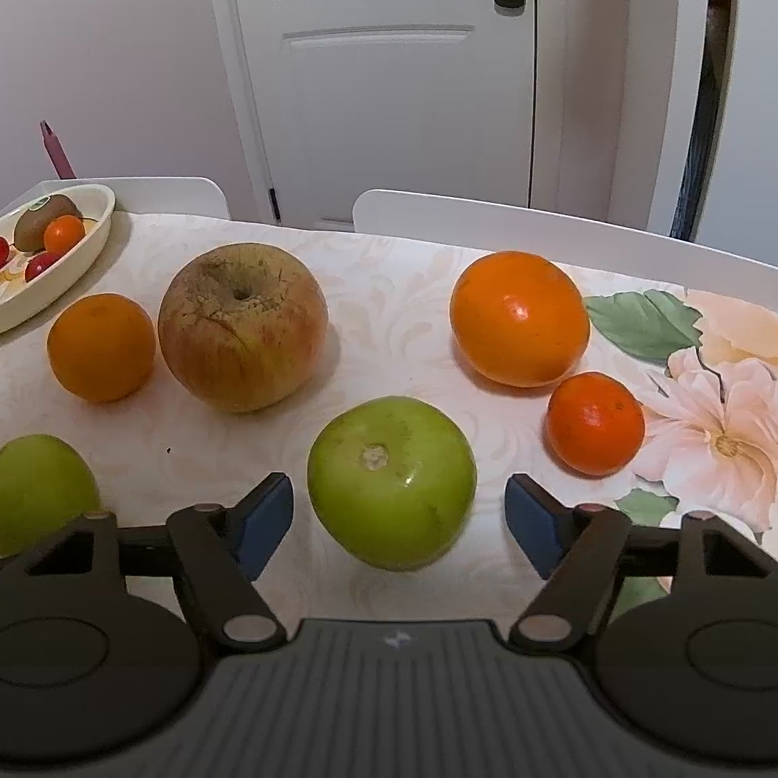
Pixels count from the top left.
**Question:** The orange at (x=521, y=325) vs the tangerine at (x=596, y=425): which is smaller in real life?
**Answer:** The tangerine.

**Question:** In which direction, left or right, would the orange at (x=521, y=325) need to slide to be horizontally centred in this wrist-camera image?
**Answer:** Left.

**Question:** Does the tangerine have to move left or right to be centred horizontally in the picture?
**Answer:** Left.

